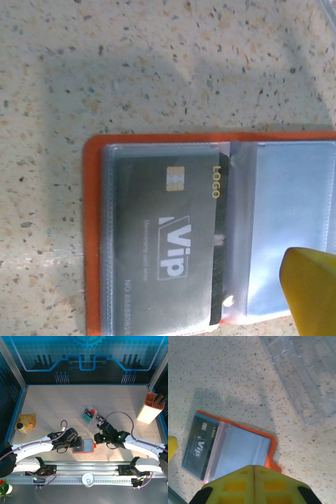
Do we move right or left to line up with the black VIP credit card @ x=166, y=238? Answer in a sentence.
The lateral correction needed for the black VIP credit card @ x=166, y=238 is to the right.
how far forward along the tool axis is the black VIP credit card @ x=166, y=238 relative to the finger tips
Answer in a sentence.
Along the gripper's pointing direction, the black VIP credit card @ x=166, y=238 lies ahead of the fingertips by 36 millimeters.
